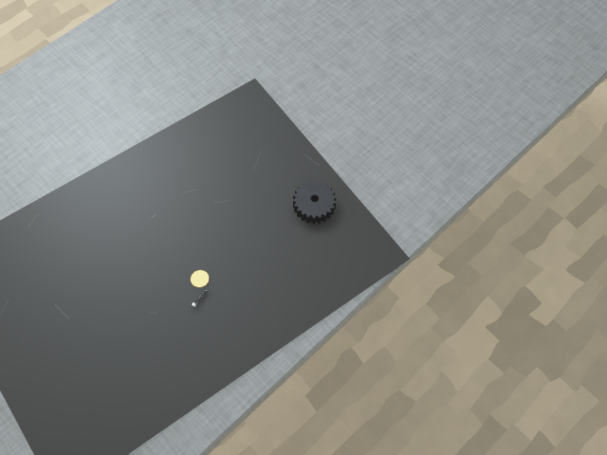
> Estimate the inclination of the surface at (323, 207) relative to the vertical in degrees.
89 deg
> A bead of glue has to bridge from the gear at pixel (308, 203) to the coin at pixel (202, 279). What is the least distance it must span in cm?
13.8 cm
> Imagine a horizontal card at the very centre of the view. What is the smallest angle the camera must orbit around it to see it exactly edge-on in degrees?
64 deg
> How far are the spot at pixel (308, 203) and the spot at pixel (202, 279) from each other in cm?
16.5 cm
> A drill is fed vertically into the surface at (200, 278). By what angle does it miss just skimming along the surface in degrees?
90 deg
